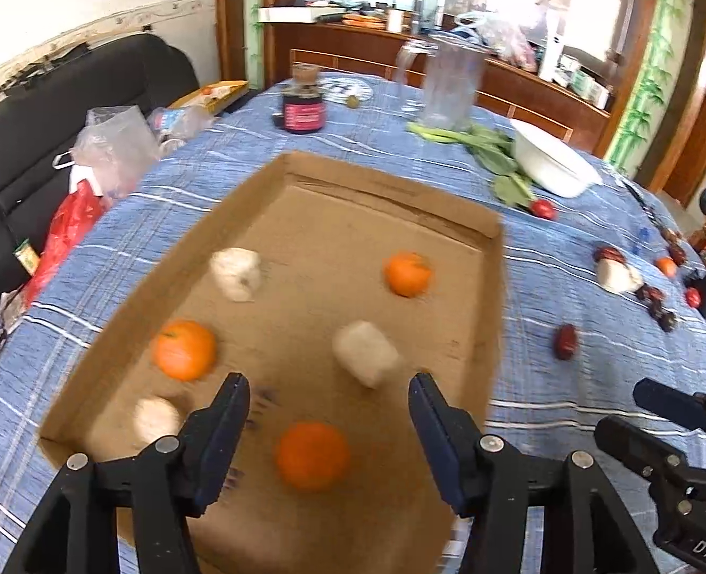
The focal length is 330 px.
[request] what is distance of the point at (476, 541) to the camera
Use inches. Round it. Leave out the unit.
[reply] 2
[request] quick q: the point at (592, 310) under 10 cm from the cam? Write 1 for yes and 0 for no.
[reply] 0
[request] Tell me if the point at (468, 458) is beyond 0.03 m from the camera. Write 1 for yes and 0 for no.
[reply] 1
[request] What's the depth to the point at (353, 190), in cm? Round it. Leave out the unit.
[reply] 29
